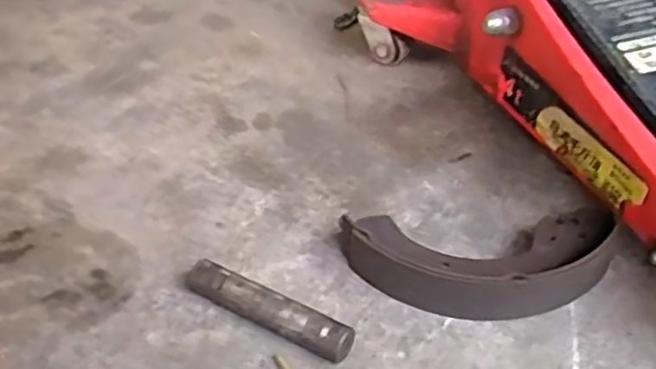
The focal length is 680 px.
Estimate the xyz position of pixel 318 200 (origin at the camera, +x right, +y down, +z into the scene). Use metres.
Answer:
(-0.008, 0.013, 0.574)

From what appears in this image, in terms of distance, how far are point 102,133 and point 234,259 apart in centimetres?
21.7

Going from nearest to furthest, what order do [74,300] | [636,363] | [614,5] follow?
[636,363] < [74,300] < [614,5]

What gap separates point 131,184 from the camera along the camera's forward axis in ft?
1.954

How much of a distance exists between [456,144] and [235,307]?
10.68 inches

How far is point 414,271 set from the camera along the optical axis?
0.467 meters

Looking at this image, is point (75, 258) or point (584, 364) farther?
point (75, 258)

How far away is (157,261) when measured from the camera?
20.59 inches

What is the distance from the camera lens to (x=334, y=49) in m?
0.766

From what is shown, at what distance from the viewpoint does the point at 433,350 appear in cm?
45.7

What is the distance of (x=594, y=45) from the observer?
0.533 metres

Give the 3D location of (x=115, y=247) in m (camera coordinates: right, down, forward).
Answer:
(-0.168, 0.050, 0.538)

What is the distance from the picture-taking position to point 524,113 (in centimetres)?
61.8

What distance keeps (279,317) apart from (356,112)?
0.906 feet

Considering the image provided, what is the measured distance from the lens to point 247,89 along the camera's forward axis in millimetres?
703

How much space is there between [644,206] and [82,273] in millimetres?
424

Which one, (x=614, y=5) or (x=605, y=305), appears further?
(x=614, y=5)

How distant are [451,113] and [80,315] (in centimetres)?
38.6

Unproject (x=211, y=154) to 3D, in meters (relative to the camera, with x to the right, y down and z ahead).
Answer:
(-0.107, -0.027, 0.624)

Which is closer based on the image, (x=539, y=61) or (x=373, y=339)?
(x=373, y=339)

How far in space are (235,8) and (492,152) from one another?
0.394 m

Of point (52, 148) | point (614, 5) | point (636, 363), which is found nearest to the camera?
point (636, 363)

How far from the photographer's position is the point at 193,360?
455mm
